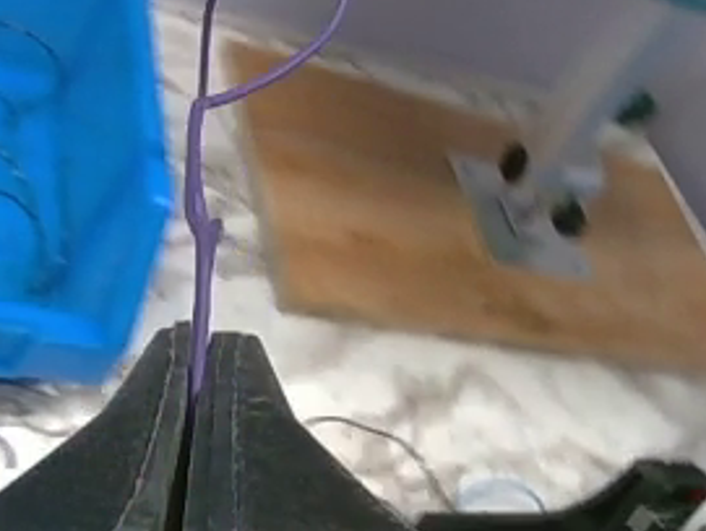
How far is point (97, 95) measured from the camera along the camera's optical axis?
19.88 inches

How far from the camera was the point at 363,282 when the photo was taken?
61.5 centimetres

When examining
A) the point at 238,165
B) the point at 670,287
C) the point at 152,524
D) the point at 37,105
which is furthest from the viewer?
the point at 670,287

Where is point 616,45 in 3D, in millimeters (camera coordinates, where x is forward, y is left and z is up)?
(630, -158, 134)

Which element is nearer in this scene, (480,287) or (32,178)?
(32,178)

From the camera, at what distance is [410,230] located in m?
0.673

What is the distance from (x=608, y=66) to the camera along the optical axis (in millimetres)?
634

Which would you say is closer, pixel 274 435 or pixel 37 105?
pixel 274 435

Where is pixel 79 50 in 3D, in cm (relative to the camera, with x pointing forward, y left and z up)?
(55.2, 15.2, 12.0)

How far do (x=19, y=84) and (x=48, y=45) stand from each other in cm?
2.8

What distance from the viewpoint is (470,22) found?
2.745ft

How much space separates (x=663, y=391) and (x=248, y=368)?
2.187ft

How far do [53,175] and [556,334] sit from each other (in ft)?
1.137

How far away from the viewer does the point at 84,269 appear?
0.464m

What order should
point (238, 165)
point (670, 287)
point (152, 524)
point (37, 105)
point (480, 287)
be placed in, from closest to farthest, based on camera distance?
point (152, 524)
point (37, 105)
point (238, 165)
point (480, 287)
point (670, 287)

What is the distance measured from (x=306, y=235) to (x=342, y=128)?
0.391 feet

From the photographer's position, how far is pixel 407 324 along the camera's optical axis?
62.0 cm

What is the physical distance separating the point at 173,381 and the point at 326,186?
1.765ft

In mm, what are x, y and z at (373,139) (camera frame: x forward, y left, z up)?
(716, -13, 89)

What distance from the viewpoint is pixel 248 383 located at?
11.7cm

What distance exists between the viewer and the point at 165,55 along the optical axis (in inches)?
26.16

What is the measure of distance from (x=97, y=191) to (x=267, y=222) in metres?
0.148

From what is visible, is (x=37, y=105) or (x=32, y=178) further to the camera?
(x=37, y=105)
